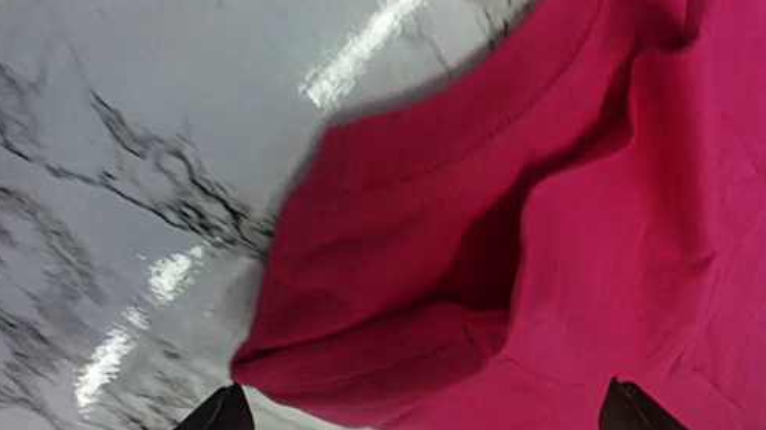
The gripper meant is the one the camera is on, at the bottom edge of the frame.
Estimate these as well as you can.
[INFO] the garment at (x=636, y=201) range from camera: 0.188 m
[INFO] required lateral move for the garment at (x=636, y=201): Right
